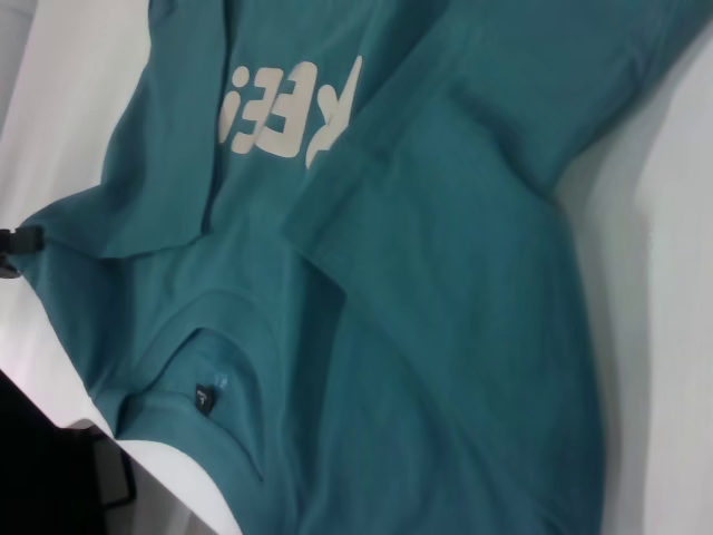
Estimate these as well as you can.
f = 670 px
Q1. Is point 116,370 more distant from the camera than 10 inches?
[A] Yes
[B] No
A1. [A] Yes

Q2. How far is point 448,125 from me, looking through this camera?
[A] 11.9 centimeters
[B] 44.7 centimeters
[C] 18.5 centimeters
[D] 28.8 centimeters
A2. [D] 28.8 centimeters

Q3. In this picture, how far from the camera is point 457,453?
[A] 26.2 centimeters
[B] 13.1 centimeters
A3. [A] 26.2 centimeters

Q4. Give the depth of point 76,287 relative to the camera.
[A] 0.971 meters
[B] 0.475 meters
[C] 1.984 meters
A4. [B] 0.475 meters

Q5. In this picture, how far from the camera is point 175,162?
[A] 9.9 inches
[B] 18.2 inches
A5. [B] 18.2 inches

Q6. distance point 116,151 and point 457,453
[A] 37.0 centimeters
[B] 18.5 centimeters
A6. [A] 37.0 centimeters

